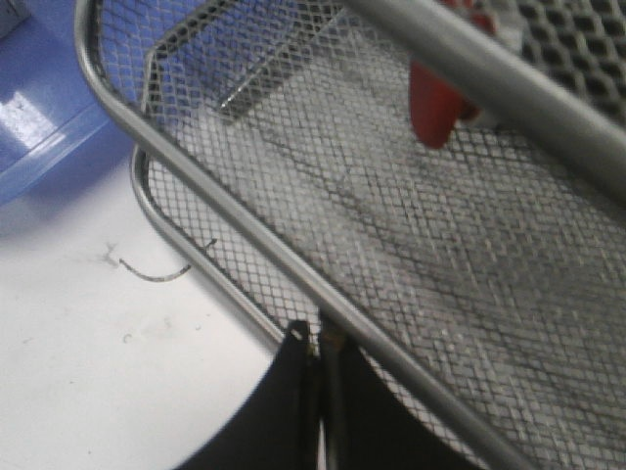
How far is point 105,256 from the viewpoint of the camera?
0.21 m

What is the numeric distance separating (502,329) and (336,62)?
152mm

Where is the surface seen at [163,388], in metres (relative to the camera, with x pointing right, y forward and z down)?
(-0.057, 0.189, 0.064)

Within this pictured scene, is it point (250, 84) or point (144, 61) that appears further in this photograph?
point (250, 84)

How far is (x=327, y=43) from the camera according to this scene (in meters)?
0.25

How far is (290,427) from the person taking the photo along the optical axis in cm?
7.1

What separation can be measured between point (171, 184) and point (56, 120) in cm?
6.5

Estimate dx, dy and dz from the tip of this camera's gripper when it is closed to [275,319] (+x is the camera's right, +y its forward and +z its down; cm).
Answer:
(-1.4, 4.3, 0.0)

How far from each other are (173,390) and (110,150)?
108 mm

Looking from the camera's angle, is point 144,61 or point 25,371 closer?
point 144,61

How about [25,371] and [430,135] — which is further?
[25,371]

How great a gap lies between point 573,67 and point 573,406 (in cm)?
13.9

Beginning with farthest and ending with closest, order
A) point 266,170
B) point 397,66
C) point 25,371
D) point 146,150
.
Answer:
1. point 397,66
2. point 266,170
3. point 25,371
4. point 146,150

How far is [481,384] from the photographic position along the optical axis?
0.629 feet

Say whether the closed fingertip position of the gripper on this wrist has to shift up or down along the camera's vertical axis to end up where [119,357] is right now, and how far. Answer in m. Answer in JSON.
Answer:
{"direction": "down", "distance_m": 0.021}

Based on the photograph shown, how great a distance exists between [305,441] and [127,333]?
14.6 centimetres

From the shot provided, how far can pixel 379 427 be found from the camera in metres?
0.07

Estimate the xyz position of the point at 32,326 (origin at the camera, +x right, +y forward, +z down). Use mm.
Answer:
(-112, 196, 41)

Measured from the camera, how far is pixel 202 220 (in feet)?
0.70

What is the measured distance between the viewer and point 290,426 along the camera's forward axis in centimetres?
7.1

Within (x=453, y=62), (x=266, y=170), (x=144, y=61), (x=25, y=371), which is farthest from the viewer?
(x=266, y=170)

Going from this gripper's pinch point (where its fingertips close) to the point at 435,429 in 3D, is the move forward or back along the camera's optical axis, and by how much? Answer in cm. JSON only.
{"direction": "forward", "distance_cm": 6.7}

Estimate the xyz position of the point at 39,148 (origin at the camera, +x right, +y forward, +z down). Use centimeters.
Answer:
(-10.6, 19.1, -3.0)

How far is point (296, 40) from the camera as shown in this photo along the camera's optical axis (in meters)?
0.24

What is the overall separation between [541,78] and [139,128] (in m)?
0.09

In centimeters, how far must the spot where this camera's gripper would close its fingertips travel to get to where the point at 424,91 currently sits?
7.3

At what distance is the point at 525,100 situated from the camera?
55 millimetres
